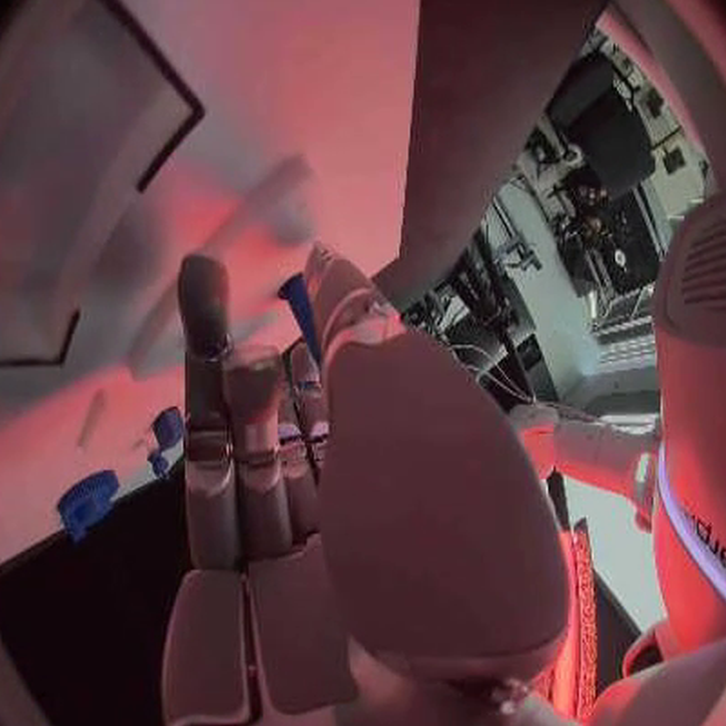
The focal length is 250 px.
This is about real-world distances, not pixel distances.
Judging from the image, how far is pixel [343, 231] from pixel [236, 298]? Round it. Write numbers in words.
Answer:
seven centimetres
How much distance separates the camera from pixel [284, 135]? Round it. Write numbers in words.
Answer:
seven centimetres
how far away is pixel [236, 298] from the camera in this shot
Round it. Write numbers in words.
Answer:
eleven centimetres
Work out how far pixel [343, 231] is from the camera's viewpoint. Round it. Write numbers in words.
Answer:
fourteen centimetres
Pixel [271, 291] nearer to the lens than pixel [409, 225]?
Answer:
yes
